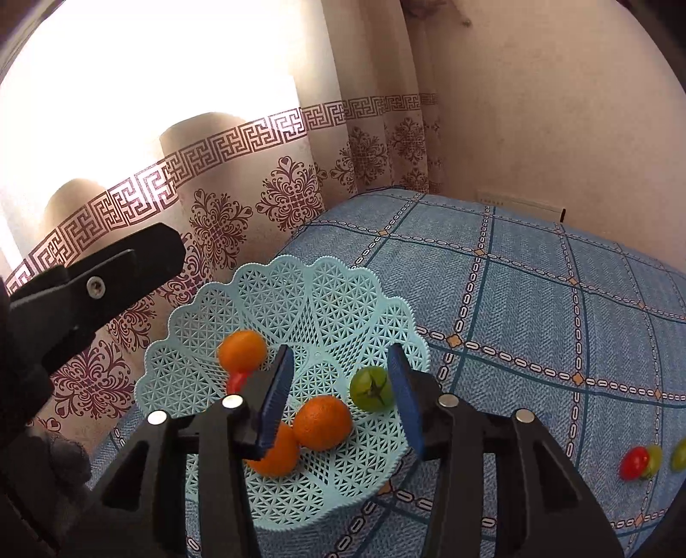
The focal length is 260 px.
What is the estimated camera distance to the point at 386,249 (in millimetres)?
313

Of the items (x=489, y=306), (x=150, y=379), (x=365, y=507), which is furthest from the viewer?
(x=489, y=306)

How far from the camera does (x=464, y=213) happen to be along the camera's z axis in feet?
1.201

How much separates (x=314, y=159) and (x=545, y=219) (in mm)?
1005

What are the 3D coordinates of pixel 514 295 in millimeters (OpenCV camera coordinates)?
(176, 12, 225)

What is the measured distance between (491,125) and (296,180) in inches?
35.84

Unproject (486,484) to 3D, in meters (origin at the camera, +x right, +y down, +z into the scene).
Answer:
(0.096, 0.132, 0.116)

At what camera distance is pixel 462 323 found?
217 mm

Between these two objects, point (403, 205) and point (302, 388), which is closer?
point (302, 388)

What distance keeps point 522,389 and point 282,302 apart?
0.225 m

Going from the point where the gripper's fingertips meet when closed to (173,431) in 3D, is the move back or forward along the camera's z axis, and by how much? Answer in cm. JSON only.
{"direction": "back", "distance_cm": 6.8}

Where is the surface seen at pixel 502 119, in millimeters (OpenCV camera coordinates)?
(637, -642, 742)

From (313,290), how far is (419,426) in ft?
0.592

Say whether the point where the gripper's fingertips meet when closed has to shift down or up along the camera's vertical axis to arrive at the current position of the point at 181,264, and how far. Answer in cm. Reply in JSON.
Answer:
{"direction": "up", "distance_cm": 4.3}

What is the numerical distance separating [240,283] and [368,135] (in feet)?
1.558

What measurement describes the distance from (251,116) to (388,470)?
16.82 inches

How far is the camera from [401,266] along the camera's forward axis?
28.4 cm

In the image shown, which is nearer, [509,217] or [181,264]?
[181,264]

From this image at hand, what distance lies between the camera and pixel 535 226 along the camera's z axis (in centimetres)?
31.8

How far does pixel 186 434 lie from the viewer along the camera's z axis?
0.062 m

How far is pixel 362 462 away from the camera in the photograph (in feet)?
0.422

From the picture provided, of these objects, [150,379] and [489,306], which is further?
[489,306]

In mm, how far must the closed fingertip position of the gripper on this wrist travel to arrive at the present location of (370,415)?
64

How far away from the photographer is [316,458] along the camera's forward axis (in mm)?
151

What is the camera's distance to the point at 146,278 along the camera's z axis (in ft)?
0.205

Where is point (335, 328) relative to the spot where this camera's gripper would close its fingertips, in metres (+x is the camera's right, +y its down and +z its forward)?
(-0.005, 0.002, 0.097)

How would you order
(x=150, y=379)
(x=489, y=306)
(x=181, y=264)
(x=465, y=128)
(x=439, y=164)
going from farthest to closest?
(x=439, y=164) → (x=465, y=128) → (x=489, y=306) → (x=150, y=379) → (x=181, y=264)
